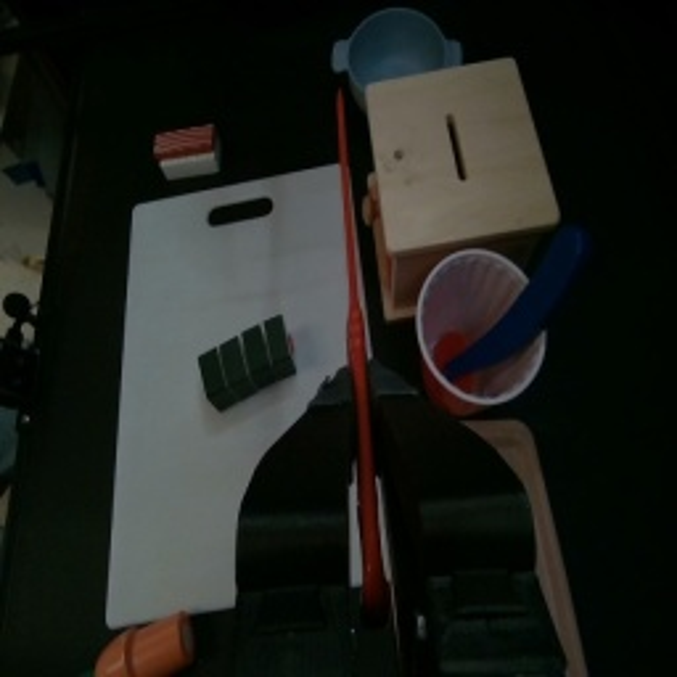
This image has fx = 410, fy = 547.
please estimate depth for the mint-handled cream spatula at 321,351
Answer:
I don't see a mint-handled cream spatula.
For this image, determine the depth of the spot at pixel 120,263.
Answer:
Depth: 497mm.
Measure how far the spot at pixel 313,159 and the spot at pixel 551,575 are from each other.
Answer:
They're about 428mm apart.
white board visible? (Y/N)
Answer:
Y.
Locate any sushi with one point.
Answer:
252,363
